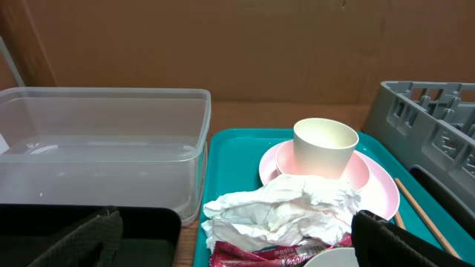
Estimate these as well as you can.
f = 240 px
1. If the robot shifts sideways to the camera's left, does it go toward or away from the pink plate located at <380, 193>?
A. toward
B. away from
B.
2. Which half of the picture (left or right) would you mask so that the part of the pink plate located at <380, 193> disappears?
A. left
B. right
B.
